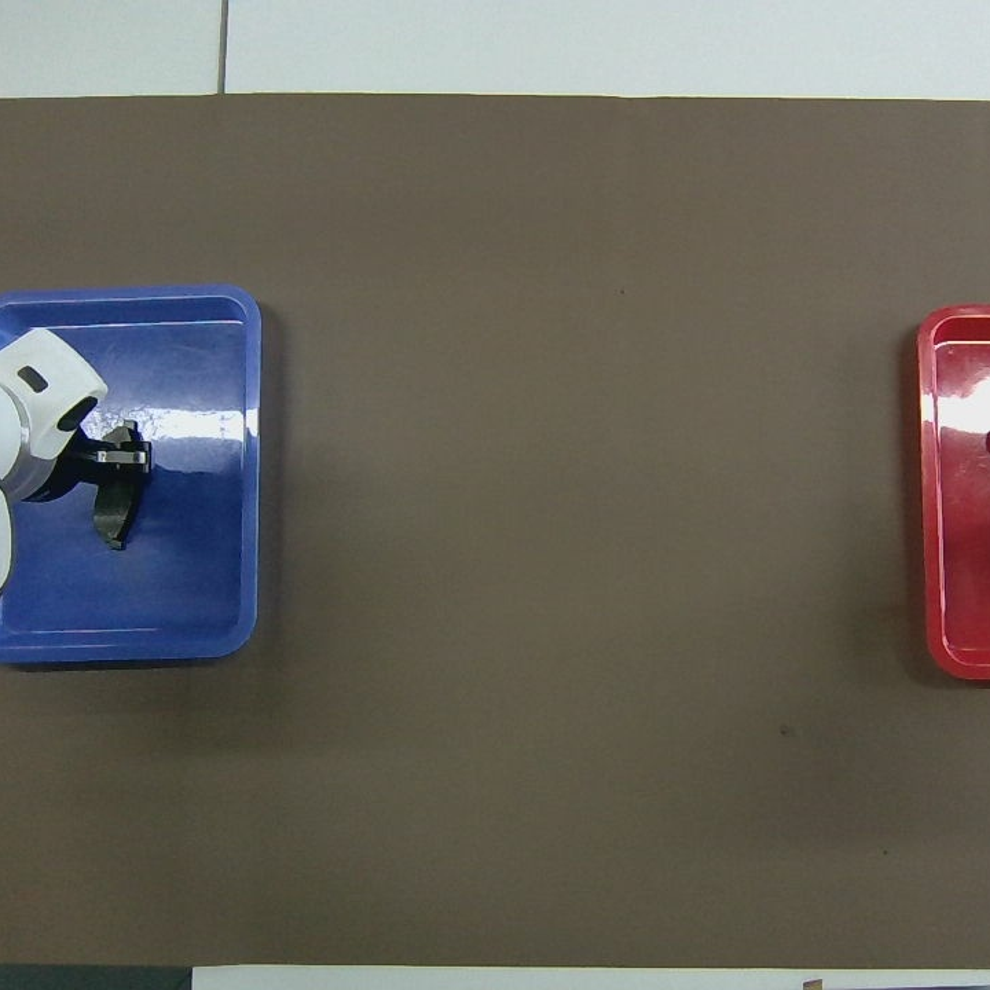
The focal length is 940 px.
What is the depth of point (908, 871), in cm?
81.8
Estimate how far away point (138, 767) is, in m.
0.822
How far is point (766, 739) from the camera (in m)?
0.838
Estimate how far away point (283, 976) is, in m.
0.812
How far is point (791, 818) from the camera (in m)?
0.822
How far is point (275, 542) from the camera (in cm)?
84.8
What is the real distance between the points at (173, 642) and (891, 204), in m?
0.765
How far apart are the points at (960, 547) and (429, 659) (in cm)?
48.7
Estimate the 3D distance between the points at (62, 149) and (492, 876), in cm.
78.7
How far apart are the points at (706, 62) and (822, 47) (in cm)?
11.4
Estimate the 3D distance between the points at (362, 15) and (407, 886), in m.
0.814
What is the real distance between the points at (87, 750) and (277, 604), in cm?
20.6
